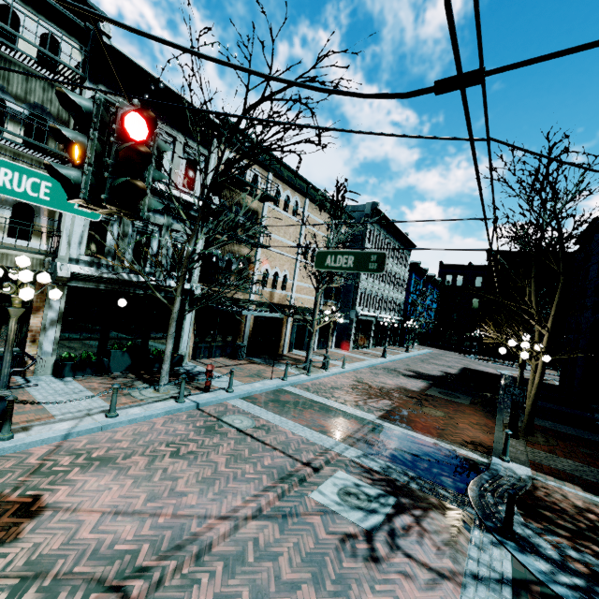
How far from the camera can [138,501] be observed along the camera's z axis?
508cm

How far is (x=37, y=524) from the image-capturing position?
4332 mm

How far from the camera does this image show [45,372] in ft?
32.3

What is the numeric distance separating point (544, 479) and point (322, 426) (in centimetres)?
590

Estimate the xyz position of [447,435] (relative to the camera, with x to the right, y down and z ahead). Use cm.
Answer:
(507, 466, 1024)

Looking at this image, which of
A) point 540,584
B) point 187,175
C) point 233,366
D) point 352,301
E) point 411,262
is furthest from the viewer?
point 411,262

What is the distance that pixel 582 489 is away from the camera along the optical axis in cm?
759

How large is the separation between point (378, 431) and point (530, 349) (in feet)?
20.6

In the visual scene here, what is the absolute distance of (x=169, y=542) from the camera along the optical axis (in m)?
4.36

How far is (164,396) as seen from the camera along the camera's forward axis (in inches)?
376

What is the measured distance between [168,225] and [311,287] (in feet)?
40.1

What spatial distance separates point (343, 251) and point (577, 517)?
296 inches

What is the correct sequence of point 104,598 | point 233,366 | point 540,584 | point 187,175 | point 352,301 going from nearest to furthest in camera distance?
point 104,598, point 540,584, point 187,175, point 233,366, point 352,301

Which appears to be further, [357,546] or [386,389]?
[386,389]

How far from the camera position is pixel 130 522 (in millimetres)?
4609

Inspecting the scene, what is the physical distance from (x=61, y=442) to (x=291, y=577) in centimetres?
561

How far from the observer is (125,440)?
22.7 feet

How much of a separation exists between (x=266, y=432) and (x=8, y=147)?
36.9 feet

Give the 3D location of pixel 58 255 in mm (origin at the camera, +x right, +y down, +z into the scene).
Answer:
(-7858, -1419, 9766)

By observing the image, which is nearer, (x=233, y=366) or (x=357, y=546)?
(x=357, y=546)

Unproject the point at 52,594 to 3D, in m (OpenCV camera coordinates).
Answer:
(-2.83, 3.39, 3.43)

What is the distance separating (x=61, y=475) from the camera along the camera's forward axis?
5418mm

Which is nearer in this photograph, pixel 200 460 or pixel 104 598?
pixel 104 598
